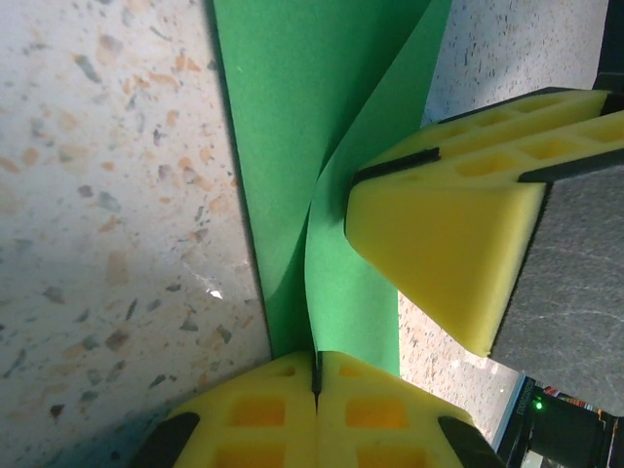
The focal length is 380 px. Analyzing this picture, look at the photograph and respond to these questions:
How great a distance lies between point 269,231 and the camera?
0.255 feet

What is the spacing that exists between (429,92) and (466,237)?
74mm

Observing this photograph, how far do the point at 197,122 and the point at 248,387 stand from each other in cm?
4.9

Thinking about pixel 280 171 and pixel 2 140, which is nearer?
pixel 2 140

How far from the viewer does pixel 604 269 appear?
0.062m

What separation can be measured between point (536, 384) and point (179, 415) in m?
0.463

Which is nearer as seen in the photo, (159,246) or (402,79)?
(159,246)

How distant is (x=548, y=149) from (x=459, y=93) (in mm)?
78

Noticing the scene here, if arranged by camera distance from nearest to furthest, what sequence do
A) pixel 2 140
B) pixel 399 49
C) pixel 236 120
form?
pixel 2 140 → pixel 236 120 → pixel 399 49

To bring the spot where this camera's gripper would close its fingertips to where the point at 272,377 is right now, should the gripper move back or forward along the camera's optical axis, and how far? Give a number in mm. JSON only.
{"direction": "back", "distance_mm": 17}

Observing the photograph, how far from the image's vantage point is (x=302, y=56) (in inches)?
2.97

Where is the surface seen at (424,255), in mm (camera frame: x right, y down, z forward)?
(22, 4, 75)

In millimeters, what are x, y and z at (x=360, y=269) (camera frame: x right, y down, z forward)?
(13, 10, 104)

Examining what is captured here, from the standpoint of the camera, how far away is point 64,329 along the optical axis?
53mm

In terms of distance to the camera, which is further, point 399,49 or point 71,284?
point 399,49

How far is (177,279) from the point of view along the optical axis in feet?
0.213

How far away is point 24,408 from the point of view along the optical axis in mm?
51

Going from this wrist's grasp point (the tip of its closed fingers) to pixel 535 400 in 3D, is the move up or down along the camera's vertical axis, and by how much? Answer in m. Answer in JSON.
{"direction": "down", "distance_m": 0.142}

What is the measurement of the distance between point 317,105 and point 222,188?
29 millimetres

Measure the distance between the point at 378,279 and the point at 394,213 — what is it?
38 mm

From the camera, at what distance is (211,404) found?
0.217 ft

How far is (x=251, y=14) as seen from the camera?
6.5 centimetres

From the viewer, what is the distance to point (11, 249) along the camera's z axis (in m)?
0.046

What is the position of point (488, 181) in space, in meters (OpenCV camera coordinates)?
(0.031, -0.009, 0.066)

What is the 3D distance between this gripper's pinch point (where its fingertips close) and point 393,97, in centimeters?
7.3

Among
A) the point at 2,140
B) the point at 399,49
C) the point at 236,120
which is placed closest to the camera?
the point at 2,140

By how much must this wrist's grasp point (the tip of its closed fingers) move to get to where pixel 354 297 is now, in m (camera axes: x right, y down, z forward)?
(0.010, -0.016, 0.012)
